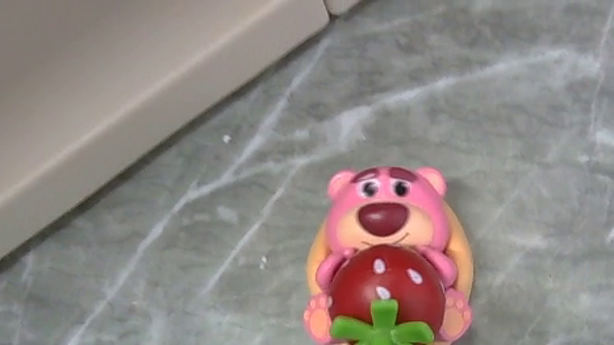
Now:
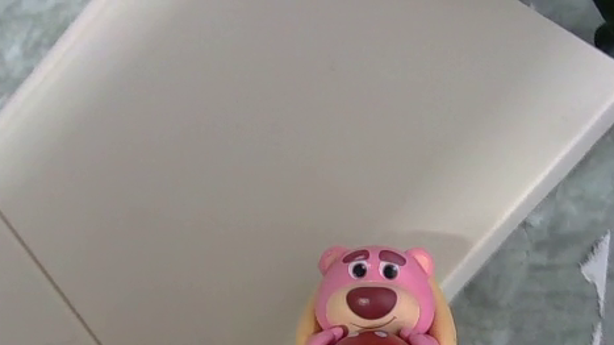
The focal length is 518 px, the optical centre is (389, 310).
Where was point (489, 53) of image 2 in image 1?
out of view
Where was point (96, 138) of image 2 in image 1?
out of view
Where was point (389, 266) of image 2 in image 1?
moved
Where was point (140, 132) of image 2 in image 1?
out of view
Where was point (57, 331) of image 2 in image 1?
out of view
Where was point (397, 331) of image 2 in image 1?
moved
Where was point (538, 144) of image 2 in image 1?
out of view
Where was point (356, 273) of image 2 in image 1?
moved
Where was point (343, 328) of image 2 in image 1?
moved
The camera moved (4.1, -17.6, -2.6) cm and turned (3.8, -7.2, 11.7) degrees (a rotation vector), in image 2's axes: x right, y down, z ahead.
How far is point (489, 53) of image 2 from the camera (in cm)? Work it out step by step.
In image 1: out of view, so can't triangulate
Depth by eye ≈ 20.7 cm
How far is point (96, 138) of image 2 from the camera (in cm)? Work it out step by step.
In image 1: out of view, so can't triangulate
Depth by eye ≈ 25.4 cm
